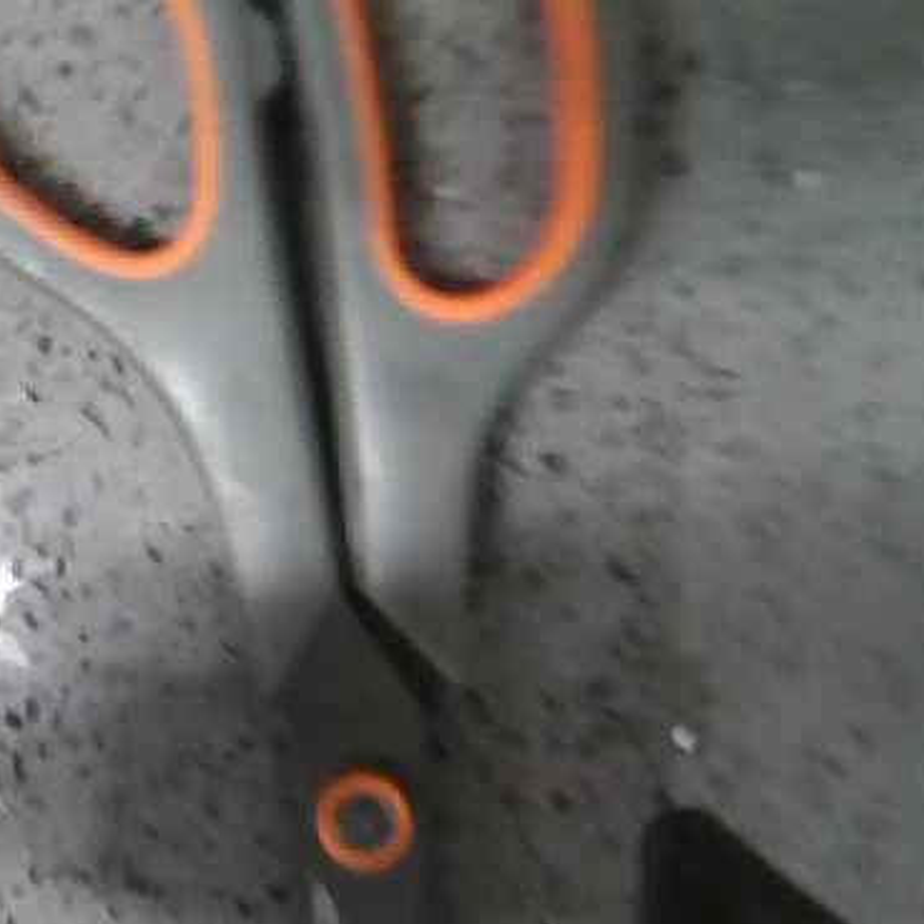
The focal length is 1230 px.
### Give the vertical distance between the gripper's pointing direction and the scissors in the hand-mounted camera view. [mm]
up: 44 millimeters

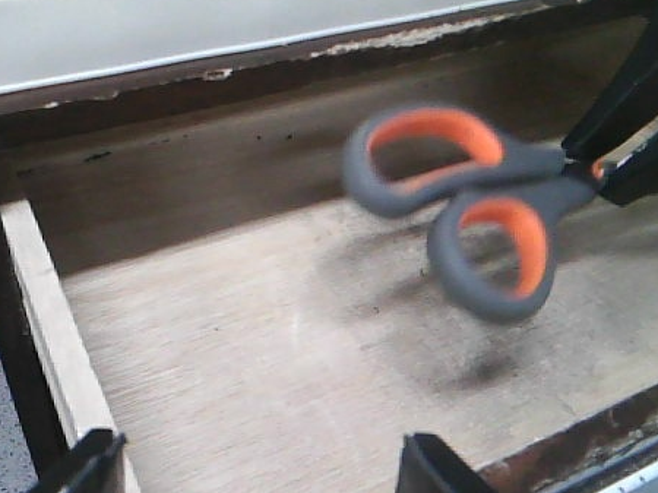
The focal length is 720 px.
### Give the vertical distance between the gripper's pointing direction and the scissors in the hand-mounted camera view. [mm]
up: 13 millimeters

